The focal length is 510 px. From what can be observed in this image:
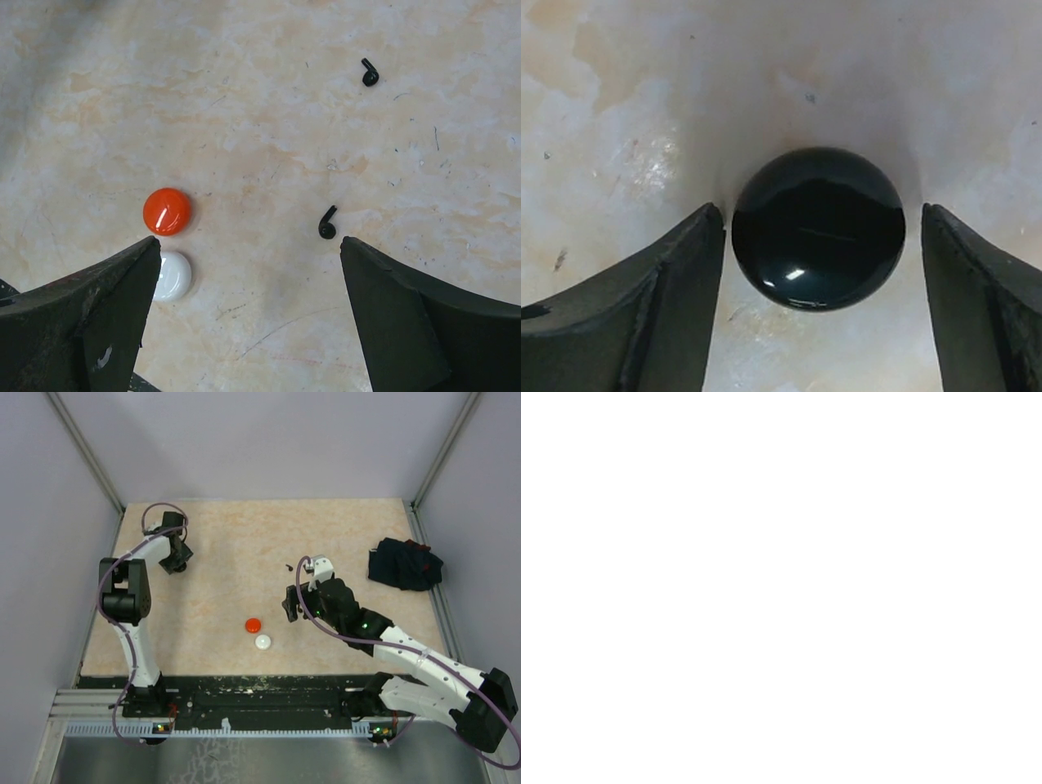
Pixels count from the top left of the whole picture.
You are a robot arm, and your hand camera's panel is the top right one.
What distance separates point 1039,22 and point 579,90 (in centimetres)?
13.1

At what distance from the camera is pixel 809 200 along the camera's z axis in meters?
0.130

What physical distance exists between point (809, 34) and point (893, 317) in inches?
3.86

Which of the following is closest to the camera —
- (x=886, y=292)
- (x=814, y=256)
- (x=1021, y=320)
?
(x=1021, y=320)

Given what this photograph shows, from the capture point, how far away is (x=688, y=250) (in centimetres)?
11.4

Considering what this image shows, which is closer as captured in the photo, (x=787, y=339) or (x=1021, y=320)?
(x=1021, y=320)

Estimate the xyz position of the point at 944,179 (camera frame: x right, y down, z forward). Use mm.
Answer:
(50, -5, 153)

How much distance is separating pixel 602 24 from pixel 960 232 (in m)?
0.107

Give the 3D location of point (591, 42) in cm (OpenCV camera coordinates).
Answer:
(-5.1, -4.2, 13.7)

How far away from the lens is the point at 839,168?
0.131m

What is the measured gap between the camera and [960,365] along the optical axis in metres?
0.103

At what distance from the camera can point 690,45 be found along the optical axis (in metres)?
0.137

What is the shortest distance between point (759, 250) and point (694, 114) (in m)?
0.043

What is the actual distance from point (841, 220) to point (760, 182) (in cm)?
2.4

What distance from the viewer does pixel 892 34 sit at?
136 mm

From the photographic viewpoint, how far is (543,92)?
14.3 cm

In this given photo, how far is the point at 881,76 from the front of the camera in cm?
14.0

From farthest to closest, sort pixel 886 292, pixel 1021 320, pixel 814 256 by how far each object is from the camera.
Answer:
pixel 886 292, pixel 814 256, pixel 1021 320

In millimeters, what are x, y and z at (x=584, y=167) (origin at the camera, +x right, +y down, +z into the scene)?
(-57, -9, 151)

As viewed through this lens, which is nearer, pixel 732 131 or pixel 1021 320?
pixel 1021 320

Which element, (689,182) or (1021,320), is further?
(689,182)

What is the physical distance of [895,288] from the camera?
0.168m

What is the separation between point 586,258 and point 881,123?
9.9 centimetres
